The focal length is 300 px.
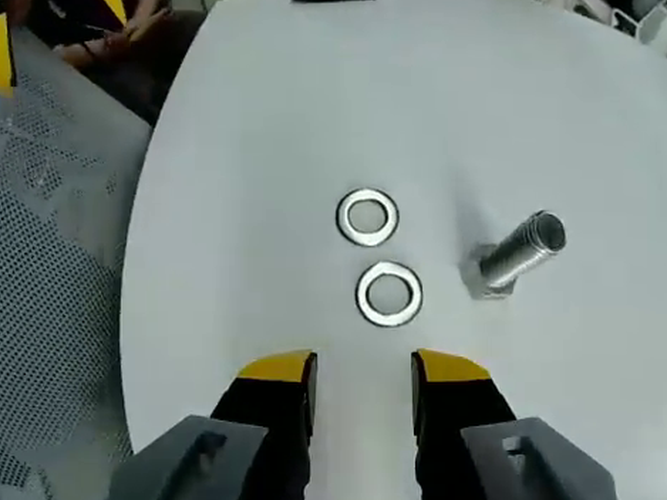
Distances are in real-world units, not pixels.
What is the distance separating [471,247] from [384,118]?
111 mm

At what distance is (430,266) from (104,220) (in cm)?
23.9

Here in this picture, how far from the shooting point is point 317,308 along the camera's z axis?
6.31 inches

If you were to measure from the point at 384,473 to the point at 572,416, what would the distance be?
0.397 feet

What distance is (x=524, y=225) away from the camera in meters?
0.10

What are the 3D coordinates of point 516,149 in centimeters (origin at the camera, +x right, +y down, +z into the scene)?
(13.7, -7.2, 18.5)

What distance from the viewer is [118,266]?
7.65 inches

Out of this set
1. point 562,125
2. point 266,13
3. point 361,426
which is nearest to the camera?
point 361,426

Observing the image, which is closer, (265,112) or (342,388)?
(342,388)

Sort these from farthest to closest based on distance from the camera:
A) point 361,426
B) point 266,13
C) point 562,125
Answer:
point 266,13, point 562,125, point 361,426

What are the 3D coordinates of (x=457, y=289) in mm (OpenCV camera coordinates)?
(68, 23, 157)

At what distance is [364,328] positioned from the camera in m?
0.15

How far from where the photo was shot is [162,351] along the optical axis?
0.516 ft

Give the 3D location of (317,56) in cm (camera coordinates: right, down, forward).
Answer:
(-1.7, -17.5, 23.2)

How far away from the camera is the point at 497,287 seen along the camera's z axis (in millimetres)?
143

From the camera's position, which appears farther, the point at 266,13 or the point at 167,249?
the point at 266,13

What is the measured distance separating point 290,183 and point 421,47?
191mm

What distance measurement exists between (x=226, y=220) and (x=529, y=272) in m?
0.19

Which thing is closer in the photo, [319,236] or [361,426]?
[361,426]

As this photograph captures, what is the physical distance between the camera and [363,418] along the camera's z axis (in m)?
0.14

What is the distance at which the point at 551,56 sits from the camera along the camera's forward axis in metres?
0.23

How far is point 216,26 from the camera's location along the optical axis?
275 mm

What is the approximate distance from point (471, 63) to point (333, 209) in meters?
0.20
